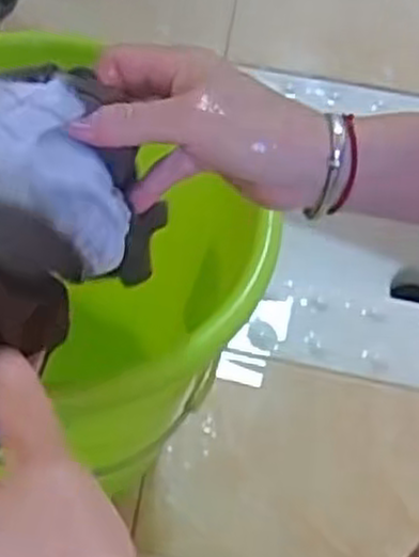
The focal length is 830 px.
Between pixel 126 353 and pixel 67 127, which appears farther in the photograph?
pixel 126 353

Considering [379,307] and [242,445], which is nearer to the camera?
[242,445]

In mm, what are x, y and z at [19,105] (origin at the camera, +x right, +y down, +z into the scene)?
(-88, -80, 371)

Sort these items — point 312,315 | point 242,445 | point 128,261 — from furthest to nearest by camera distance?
1. point 312,315
2. point 242,445
3. point 128,261

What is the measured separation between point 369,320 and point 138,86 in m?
0.535

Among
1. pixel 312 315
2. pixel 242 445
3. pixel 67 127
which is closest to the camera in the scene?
pixel 67 127

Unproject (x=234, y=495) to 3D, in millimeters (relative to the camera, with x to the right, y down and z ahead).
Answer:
(20, 190, 743)

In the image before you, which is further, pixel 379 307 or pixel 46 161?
pixel 379 307

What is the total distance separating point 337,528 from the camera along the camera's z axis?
736 millimetres

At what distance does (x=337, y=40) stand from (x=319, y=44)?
0.026 meters

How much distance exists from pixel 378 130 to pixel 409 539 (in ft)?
1.538

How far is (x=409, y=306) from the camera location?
35.25 inches

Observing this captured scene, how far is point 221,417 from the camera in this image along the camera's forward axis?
781mm

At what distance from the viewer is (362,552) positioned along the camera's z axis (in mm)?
724

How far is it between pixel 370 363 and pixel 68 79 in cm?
56.1

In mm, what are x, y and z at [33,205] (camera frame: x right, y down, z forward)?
(-82, -34, 378)

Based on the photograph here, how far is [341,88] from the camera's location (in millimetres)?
1058

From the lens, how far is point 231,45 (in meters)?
1.096

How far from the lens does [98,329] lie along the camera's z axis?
0.764 meters

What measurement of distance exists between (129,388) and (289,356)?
38.7cm

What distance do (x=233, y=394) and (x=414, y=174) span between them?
0.434 meters

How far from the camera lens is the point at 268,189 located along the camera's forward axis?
0.395 m

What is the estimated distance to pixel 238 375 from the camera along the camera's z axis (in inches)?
31.57
